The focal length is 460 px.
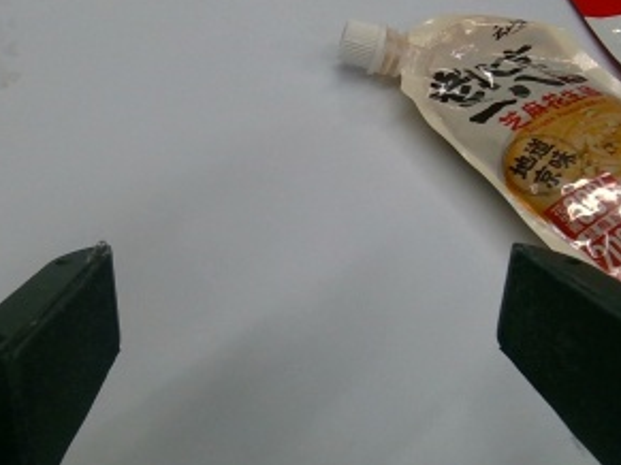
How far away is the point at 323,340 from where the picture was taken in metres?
0.142

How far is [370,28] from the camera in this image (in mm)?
197

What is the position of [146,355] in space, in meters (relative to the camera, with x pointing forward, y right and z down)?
(0.135, -0.050, 0.037)

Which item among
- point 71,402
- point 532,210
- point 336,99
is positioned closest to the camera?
point 71,402

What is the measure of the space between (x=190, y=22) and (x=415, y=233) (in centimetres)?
15.7

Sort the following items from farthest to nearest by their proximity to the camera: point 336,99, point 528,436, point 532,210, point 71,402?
point 336,99 > point 532,210 > point 528,436 > point 71,402

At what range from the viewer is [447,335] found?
14.6 centimetres

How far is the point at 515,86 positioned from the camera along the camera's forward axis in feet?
0.637

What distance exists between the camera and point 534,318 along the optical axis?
3.56 inches

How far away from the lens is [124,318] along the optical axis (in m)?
0.141

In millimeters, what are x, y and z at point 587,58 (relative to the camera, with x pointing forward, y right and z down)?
(214, 118, -75)

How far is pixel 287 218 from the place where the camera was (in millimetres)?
166

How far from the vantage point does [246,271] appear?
15.4 cm

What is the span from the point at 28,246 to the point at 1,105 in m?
0.081

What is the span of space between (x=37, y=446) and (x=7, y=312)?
0.066 feet

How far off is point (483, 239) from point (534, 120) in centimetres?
5.0

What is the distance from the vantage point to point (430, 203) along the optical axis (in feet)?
0.571

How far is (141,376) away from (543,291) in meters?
0.106

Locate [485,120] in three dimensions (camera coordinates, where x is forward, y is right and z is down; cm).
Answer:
(18.1, 6.4, -4.2)

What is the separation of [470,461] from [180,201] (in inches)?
4.84

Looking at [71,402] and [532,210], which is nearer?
[71,402]

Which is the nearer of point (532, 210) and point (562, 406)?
point (562, 406)

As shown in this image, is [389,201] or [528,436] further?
[389,201]
